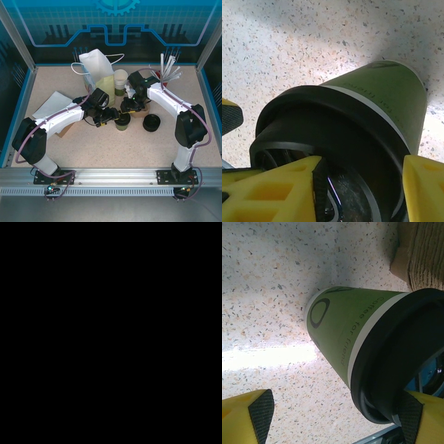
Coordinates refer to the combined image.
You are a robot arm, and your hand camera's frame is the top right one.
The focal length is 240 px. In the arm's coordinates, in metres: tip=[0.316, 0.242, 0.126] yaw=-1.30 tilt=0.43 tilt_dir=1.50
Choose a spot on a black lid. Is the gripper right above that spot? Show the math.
Black lid: pixel (330, 124)
Going straight down, the gripper lands at: (364, 166)
Offset right in the picture ≈ -0.013 m
Offset up in the picture ≈ 0.017 m
Picture right, in the arm's axes = (cos(yaw), sin(yaw)) = (cos(-1.30), sin(-1.30)) = (0.267, -0.964)
Picture up, in the arm's axes = (-sin(yaw), cos(yaw)) = (0.964, 0.267)
Move = offset right · picture right + offset up · picture up = -0.013 · (0.267, -0.964) + 0.017 · (0.964, 0.267) = (0.013, 0.017) m
Goal = tip + move = (0.316, 0.242) + (0.013, 0.017) = (0.329, 0.259) m
Distance to move = √(0.013² + 0.017²) = 0.021 m
Lined up (within 0.02 m)? 0.021 ≥ 0.02, so no
